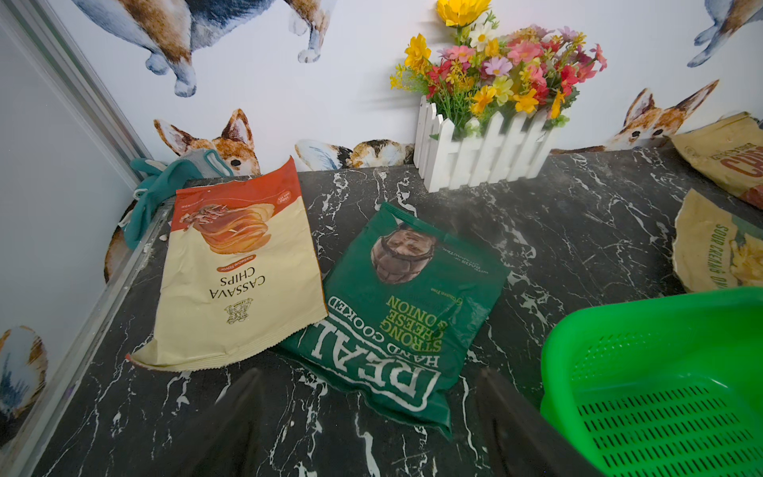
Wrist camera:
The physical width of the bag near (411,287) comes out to 164 mm.
